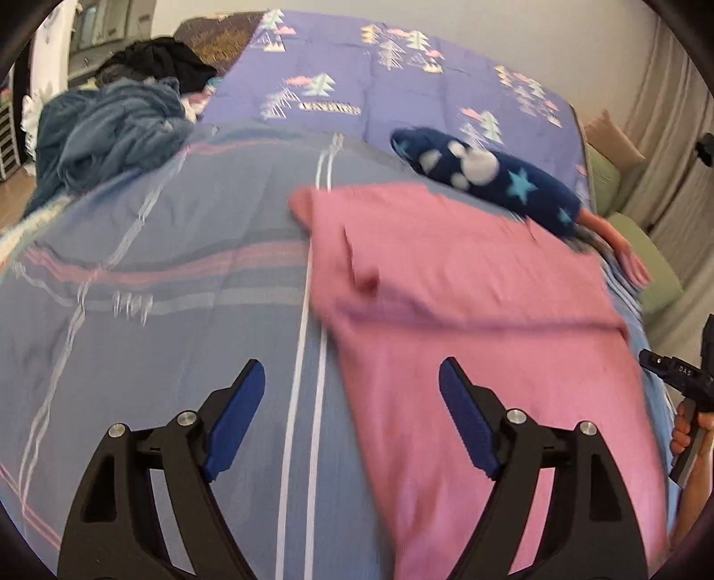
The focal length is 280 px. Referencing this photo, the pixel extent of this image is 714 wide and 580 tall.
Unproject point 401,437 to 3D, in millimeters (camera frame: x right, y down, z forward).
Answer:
(24, 76, 125)

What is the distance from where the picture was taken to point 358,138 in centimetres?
56.9

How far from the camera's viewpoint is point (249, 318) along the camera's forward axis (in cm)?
17.1

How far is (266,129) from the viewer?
48.7cm

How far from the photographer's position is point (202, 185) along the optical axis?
1.145 feet

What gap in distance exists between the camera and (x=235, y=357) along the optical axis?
153 millimetres

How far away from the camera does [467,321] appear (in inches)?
7.43

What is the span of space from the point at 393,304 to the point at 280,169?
0.269 m

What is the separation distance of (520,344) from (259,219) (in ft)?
0.867

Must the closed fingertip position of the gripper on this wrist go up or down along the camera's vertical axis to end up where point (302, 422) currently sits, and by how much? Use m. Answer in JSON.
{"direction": "down", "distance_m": 0.034}

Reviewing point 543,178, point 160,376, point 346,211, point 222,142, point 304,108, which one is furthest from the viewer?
point 304,108

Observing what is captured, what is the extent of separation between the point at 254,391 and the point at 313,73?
0.964m

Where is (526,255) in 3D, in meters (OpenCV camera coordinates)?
(0.209, -0.042, 0.284)

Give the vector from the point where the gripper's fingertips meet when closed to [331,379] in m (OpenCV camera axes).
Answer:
(-0.013, 0.015, 0.016)

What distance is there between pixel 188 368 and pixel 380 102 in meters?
0.819

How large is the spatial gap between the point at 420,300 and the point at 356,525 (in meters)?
0.150

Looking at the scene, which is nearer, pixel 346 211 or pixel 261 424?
pixel 261 424

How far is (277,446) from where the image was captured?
119mm

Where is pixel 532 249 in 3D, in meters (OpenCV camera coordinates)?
(0.231, -0.053, 0.300)

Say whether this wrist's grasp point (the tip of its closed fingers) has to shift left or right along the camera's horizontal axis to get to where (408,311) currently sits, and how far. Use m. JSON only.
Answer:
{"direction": "right", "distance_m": 0.037}

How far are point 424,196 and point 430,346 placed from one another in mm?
206

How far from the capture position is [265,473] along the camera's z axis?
0.108 metres

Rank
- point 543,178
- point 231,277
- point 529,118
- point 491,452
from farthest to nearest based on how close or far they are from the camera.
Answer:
point 529,118 → point 543,178 → point 231,277 → point 491,452

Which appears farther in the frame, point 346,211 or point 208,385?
point 346,211

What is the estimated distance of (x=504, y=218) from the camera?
339mm

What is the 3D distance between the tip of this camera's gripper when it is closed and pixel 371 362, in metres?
0.024

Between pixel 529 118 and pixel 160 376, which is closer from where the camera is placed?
pixel 160 376
